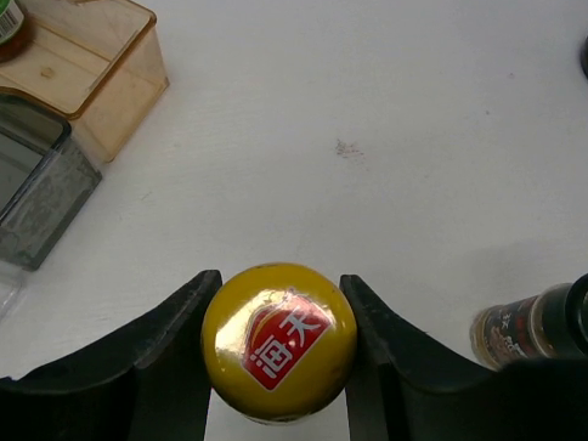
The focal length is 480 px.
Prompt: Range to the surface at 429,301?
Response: Approximately 290 mm

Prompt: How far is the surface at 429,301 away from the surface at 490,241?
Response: Approximately 59 mm

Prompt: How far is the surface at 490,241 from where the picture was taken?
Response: Approximately 305 mm

